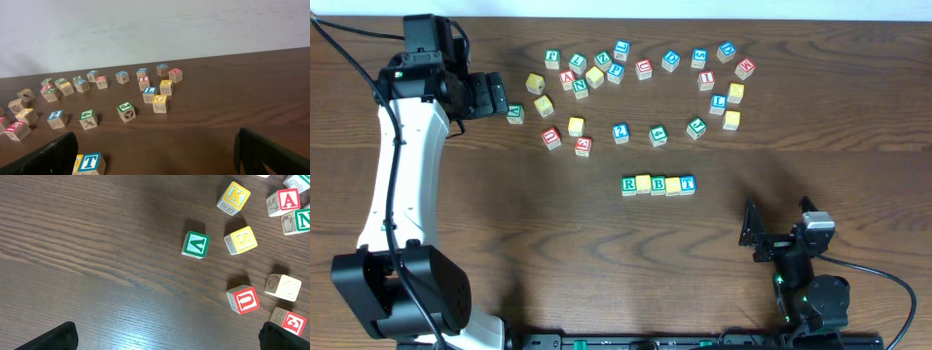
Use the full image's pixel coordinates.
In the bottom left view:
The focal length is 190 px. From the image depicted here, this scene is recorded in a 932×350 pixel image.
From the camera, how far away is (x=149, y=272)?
0.287 metres

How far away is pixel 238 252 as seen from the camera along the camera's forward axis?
0.827 feet

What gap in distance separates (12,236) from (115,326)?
0.675ft

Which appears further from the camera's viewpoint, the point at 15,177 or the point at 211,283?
the point at 15,177

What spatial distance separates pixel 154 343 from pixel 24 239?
0.250 m

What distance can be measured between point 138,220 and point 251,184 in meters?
0.184

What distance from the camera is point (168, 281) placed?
28.5 centimetres

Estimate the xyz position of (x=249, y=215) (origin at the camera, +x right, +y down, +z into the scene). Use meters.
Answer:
(0.144, -0.072, 0.283)

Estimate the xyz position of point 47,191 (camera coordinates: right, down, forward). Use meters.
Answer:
(-0.162, -0.107, 0.299)

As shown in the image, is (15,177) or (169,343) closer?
(169,343)

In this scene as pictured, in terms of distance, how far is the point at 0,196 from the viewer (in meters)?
0.302

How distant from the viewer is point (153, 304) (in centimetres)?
28.4

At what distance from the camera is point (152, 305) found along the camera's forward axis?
11.19 inches

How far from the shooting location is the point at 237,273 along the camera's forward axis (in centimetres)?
28.0

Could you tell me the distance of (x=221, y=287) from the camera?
281 mm

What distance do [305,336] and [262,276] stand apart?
0.372 ft
